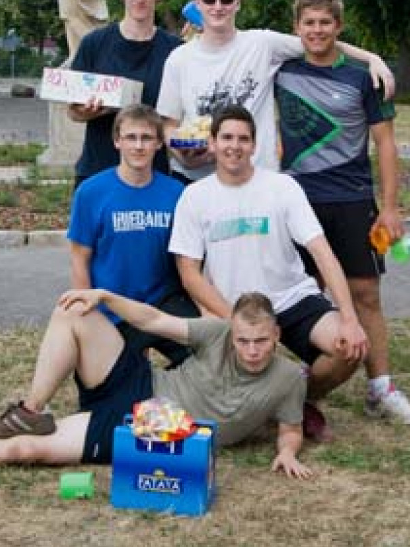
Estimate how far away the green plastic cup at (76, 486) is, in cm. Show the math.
Edge pixels: (58, 486), (94, 486)
Real size: about 12.8 cm
Apparent size = 94 - 58 = 36 px
Focal length: about 1150 px
Distance = focal length * real size / apparent size = 1150 * 12.8 / 36 = 408.9 cm
